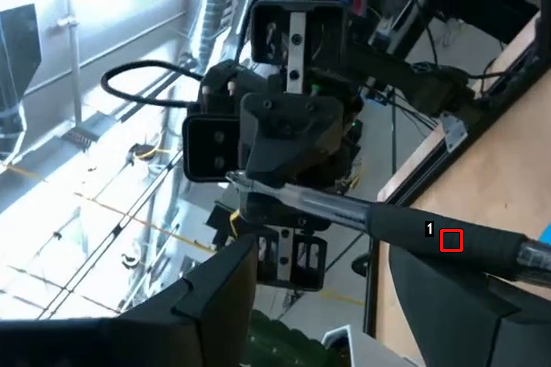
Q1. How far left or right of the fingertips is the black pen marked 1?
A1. Right 3.0cm.

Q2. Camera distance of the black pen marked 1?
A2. 8.2cm.

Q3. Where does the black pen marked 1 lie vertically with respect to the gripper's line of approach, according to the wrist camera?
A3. Up 1.5cm.

